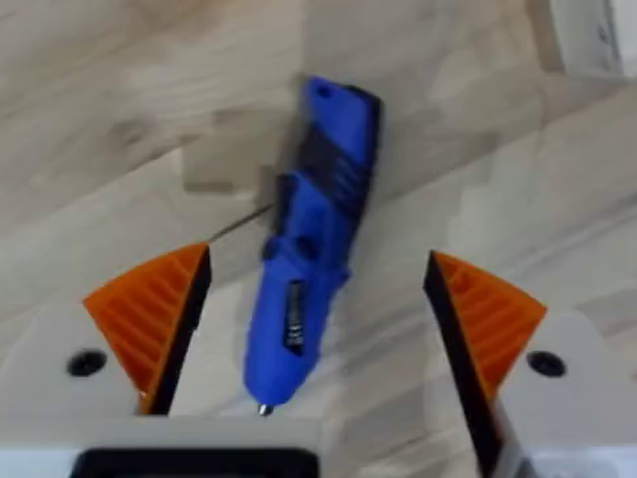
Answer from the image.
In the real scene, the spot at (x=292, y=298) and the screwdriver at (x=308, y=259) are separated by 1 inch, point to point.
Straight-line distance, the spot at (x=8, y=114) to the spot at (x=474, y=193): 11 inches.
The screwdriver at (x=308, y=259) sits 11 inches from the camera.
From the look of it, the spot at (x=8, y=114) is 10 inches from the camera.
Between the spot at (x=543, y=59) and the spot at (x=339, y=341), the one that comes first in depth is the spot at (x=543, y=59).
